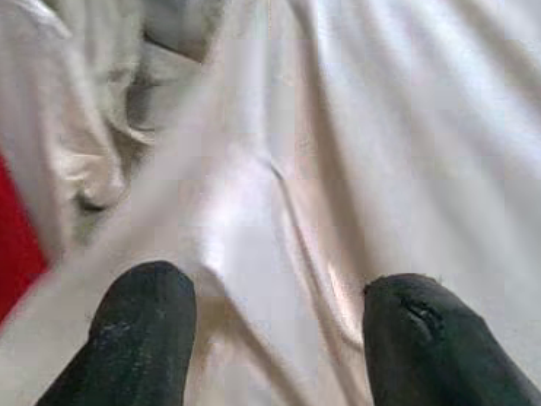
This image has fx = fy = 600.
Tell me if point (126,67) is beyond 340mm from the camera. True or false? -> true
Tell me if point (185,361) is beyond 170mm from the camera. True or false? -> false
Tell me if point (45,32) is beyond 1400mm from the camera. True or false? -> false
